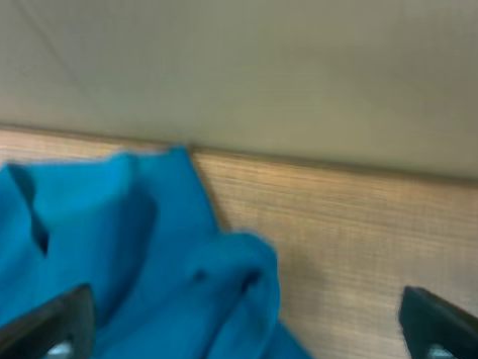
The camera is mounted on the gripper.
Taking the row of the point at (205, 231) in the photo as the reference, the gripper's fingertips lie below it.
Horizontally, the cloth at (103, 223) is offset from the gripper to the left.
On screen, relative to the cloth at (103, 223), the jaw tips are lower.
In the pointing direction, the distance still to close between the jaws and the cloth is 4 in.
